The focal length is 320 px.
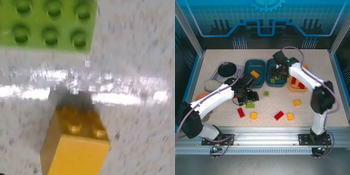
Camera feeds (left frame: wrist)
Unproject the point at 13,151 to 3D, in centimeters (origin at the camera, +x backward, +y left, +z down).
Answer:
(-22.0, 4.9, 4.3)

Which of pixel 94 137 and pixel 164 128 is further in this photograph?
pixel 164 128

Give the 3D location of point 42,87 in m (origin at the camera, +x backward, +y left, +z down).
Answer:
(-0.202, 0.028, 0.000)

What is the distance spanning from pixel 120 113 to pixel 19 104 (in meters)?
0.069

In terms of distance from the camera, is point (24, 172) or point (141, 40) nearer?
point (141, 40)

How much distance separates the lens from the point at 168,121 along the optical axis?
23.4 centimetres

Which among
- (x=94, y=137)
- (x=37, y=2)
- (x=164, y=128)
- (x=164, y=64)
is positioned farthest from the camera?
(x=164, y=128)

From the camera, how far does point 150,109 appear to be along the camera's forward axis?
0.226m

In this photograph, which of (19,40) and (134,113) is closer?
(19,40)

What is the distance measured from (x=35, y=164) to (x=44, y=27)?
10.2cm

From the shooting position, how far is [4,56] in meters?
0.189

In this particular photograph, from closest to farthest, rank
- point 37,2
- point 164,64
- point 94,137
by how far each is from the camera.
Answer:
point 37,2 → point 94,137 → point 164,64

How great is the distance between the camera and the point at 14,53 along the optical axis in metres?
0.190

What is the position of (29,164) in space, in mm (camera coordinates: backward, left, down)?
(-227, 40, 53)

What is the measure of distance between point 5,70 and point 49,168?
64 mm

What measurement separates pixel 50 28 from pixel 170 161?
0.147 meters

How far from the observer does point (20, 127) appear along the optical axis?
21.3 centimetres

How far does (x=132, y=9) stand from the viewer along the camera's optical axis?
191mm

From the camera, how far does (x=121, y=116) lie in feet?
0.734

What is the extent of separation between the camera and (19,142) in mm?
217

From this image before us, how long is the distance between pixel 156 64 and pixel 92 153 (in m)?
0.072

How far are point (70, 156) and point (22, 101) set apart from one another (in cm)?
4.6

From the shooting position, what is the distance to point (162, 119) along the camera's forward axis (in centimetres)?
23.2
